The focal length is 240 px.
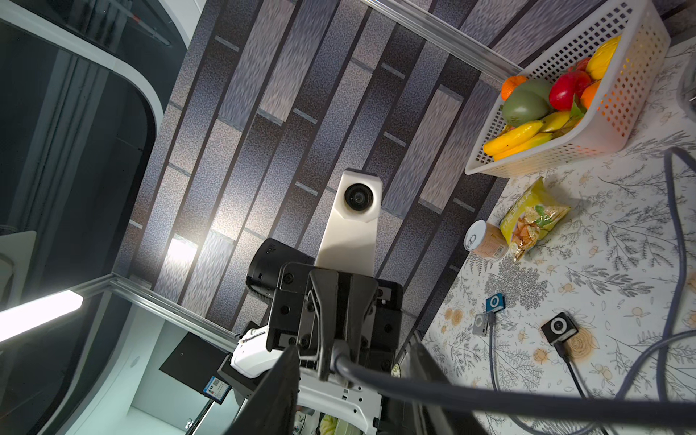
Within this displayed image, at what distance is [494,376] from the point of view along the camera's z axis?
0.44 m

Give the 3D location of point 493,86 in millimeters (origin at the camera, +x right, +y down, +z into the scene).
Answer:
(405, -352, 692)

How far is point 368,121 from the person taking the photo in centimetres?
70.0

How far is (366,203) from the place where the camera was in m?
0.19

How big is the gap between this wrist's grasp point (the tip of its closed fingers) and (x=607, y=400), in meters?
0.07

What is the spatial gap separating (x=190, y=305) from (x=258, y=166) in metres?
0.46

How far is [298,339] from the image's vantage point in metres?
0.18

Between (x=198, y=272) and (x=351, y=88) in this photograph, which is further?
(x=198, y=272)

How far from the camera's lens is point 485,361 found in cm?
47.1

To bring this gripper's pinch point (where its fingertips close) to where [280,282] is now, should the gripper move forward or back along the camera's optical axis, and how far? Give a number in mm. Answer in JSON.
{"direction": "forward", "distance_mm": 85}

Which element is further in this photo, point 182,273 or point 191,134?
point 182,273

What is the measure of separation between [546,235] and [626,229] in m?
0.12

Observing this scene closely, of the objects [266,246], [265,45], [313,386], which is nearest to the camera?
[266,246]

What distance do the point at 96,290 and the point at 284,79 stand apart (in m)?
0.77

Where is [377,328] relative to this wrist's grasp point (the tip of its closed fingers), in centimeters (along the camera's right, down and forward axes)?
(2.1, 3.1, 10.0)

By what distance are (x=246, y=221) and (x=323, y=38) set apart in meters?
0.53

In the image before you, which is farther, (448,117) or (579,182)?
(448,117)

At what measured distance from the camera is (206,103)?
68.8cm

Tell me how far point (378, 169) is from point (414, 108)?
190 millimetres

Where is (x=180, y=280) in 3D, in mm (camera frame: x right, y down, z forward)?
(-529, 175, 751)

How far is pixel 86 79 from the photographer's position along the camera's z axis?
1698 mm

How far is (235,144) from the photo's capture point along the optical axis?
70.1 centimetres

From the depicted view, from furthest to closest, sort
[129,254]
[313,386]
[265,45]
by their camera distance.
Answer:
[129,254], [265,45], [313,386]

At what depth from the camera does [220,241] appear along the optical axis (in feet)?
2.41

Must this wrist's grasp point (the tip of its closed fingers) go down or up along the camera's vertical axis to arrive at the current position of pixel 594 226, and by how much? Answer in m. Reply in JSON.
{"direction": "up", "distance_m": 0.040}

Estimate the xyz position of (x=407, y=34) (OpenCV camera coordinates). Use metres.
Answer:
(0.157, -0.479, 0.676)

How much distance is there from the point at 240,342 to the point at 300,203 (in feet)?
1.28
